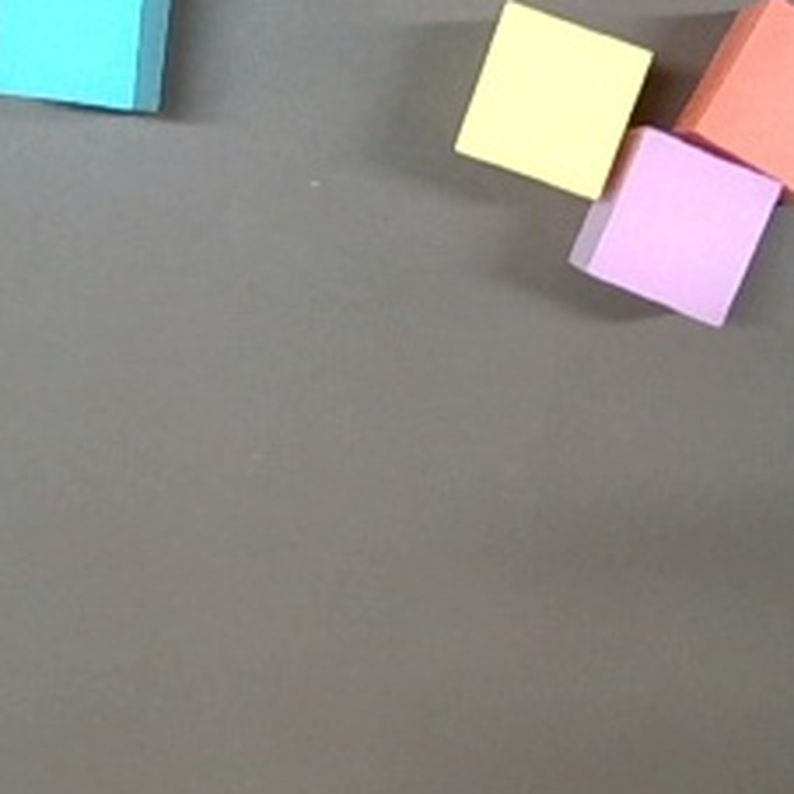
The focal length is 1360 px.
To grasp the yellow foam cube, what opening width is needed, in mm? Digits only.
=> 59
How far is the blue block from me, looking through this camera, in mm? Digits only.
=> 531
